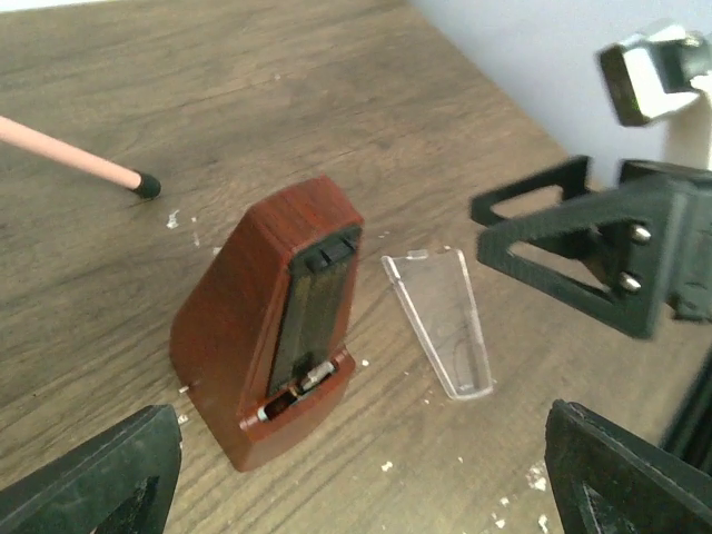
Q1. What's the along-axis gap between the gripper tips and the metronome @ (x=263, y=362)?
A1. 95mm

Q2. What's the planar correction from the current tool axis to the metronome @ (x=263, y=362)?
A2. left 46mm, then down 53mm

